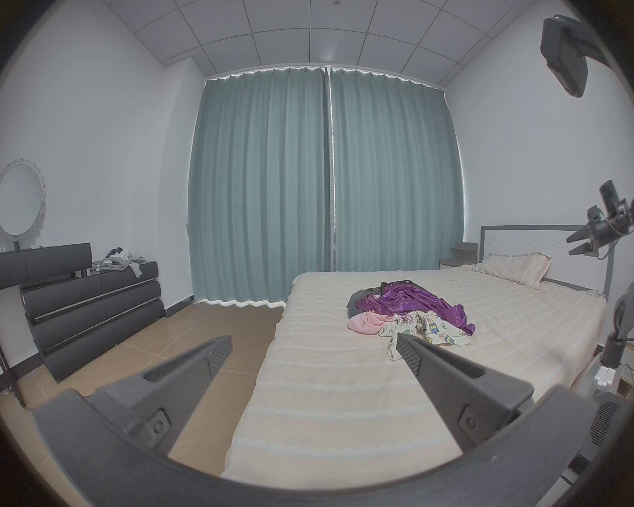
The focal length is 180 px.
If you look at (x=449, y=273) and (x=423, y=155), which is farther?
(x=423, y=155)

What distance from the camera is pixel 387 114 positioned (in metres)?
1.649

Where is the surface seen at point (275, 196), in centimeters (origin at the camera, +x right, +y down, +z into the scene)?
(-41.6, -57.4, 171.4)

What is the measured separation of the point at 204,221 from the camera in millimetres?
1702

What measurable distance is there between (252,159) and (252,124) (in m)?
0.433

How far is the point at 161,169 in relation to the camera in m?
1.196

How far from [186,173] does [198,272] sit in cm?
112.5

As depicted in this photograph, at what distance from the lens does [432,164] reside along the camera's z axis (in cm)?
173.1

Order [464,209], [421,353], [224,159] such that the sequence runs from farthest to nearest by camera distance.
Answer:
[464,209] > [224,159] > [421,353]

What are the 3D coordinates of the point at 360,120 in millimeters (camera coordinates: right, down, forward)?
(493, -1480, 1646)

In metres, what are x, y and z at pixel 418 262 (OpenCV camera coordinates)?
(1.146, 0.104, 1.837)

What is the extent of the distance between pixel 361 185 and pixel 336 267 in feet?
2.925

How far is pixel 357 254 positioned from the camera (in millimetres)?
1797

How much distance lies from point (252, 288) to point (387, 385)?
68.76 inches

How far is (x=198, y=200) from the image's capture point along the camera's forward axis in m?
1.668

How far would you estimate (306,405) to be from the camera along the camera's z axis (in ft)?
0.930

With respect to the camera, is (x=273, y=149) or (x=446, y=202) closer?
(x=273, y=149)

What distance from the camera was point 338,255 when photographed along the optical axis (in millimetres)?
1787

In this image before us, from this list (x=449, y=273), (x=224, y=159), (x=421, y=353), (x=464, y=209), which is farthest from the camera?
(x=464, y=209)

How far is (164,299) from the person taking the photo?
1.311 meters

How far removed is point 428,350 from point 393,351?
433mm

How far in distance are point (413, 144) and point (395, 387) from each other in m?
2.289

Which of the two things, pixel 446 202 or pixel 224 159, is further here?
pixel 446 202
